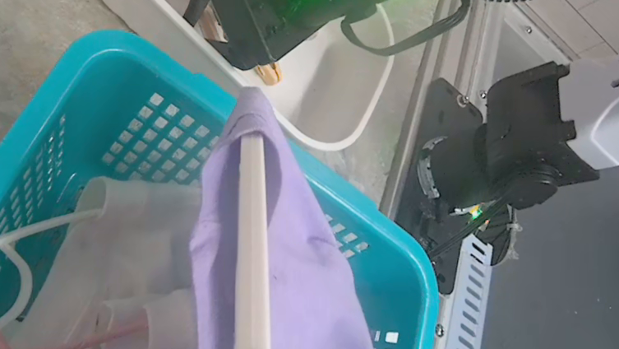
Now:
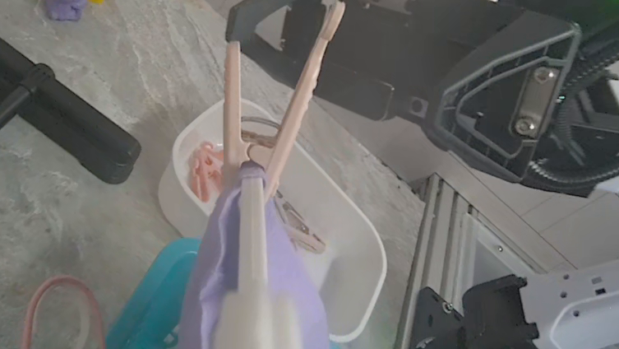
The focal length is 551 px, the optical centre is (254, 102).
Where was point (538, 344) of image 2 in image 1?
[575, 146]
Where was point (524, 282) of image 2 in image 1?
[565, 71]
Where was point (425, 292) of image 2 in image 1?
[436, 84]
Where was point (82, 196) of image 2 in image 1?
out of view
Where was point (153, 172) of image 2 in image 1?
out of view
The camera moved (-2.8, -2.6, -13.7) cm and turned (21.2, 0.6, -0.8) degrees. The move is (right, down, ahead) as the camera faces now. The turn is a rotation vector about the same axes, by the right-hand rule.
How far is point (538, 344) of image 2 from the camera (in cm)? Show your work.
Match in image 1: (575, 146)
Lens distortion: small, but non-square pixels can throw off triangulation
Depth ~ 50.4 cm
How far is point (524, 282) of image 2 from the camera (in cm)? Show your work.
Match in image 1: (565, 71)
Lens distortion: small, but non-square pixels can throw off triangulation
Depth ~ 53.8 cm
